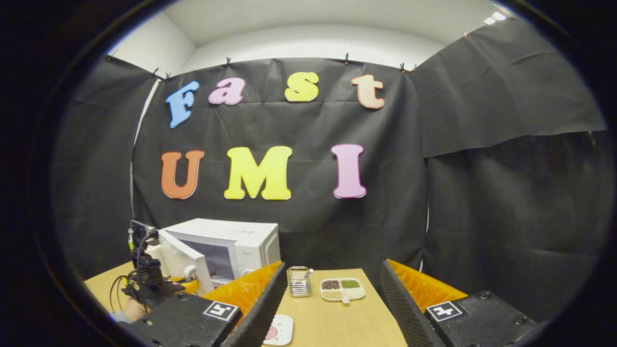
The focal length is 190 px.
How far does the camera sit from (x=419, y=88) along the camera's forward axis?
2.891ft

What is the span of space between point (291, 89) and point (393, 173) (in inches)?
30.44

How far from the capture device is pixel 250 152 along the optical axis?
94.8 centimetres

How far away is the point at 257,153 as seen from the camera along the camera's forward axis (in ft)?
3.105

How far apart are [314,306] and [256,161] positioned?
773 millimetres

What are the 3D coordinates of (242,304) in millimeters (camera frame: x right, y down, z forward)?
(-39, 80, 76)

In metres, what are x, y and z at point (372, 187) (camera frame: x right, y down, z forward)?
(0.315, 0.078, 0.897)

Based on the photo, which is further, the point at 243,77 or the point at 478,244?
the point at 243,77

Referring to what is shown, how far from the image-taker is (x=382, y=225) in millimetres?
868

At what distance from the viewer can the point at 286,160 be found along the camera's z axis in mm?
939

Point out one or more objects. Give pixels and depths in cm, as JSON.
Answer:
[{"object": "microwave oven", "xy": [233, 242], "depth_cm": 52.0}]

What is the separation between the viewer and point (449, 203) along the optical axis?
0.676 metres

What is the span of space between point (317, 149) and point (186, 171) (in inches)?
29.07

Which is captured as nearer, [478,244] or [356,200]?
[478,244]

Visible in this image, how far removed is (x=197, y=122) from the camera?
3.084 ft

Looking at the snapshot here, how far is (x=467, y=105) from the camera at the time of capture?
1.785ft

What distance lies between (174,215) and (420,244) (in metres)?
1.383
